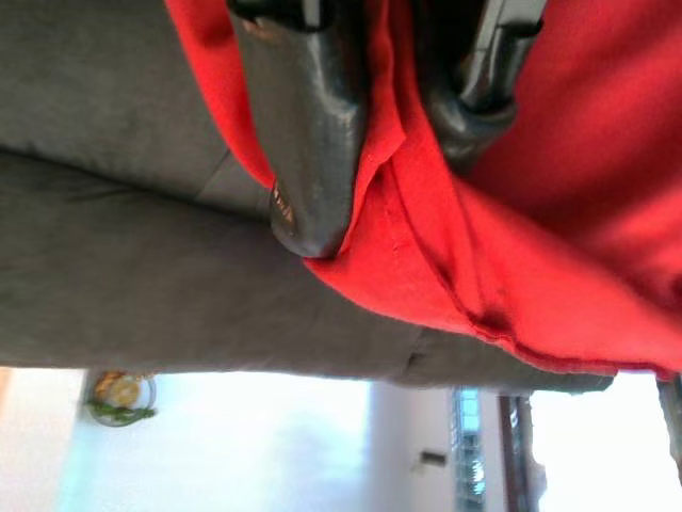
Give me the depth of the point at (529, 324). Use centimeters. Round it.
Around 8 centimeters.
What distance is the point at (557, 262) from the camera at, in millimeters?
Close to 77 millimeters.
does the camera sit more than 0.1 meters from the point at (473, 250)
No
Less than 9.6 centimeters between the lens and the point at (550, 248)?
Yes
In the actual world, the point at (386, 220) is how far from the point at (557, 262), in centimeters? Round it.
~3 centimeters
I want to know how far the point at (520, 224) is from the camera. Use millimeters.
Approximately 73 millimeters.
